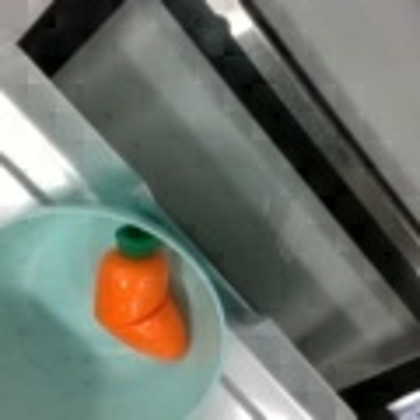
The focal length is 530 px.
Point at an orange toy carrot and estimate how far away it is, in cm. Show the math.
Location: (134, 302)
Edges: (117, 233), (148, 352)
Span in pixels = sqrt((148 - 117)**2 + (352 - 233)**2) = 123 px
Real span ~ 6.3 cm
Distance = focal length * real span / span in pixels = 530 * 6.3 / 123 = 27.1 cm
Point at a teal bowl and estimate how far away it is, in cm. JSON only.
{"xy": [57, 362], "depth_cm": 29.6}
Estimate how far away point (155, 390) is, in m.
0.28
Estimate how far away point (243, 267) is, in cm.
35.2
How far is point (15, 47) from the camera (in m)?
0.25
